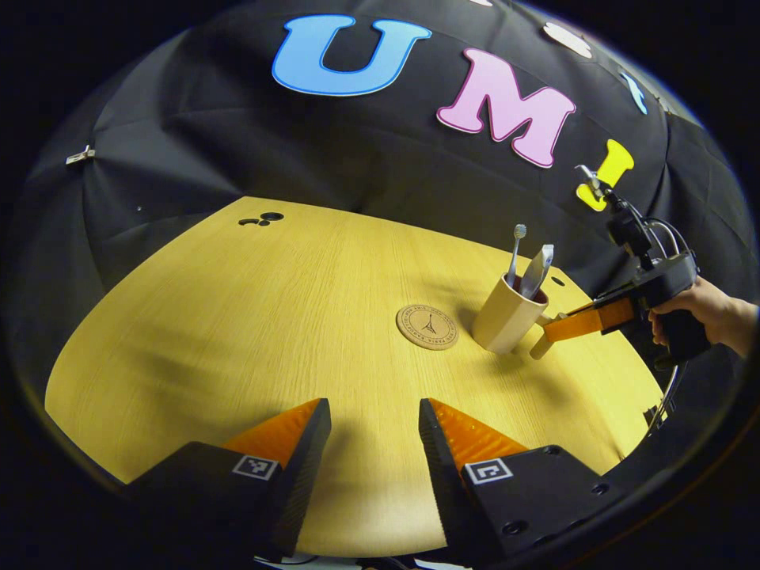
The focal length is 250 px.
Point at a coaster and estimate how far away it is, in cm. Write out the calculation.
Location: (427, 326)
Endpoints: (398, 312), (456, 341)
Size in the image = √((456 - 398)² + (341 - 312)²) = 65 px
Actual size ≈ 9.0 cm
Depth = focal length × actual size / size in the image = 250 × 9.0 / 65 = 34.6 cm
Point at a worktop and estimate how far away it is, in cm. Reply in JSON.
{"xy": [254, 317], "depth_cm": 27.0}
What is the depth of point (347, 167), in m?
0.540
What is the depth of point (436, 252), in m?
0.572
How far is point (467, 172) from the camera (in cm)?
54.1
